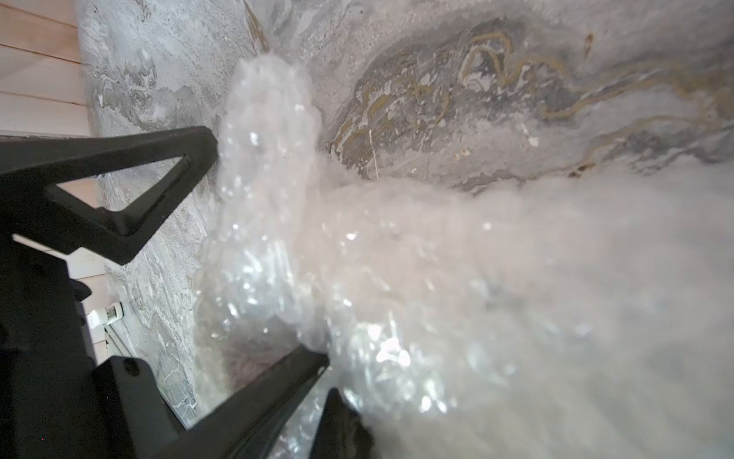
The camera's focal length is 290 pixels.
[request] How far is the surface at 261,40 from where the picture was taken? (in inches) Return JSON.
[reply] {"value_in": 7.9}
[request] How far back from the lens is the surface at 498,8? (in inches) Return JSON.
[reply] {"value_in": 4.8}
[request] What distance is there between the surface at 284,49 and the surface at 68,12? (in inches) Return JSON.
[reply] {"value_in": 22.7}
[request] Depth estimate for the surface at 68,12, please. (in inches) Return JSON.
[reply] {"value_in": 18.2}
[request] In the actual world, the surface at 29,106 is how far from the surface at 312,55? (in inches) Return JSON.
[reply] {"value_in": 23.3}
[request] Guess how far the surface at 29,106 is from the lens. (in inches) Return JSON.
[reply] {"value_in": 17.4}
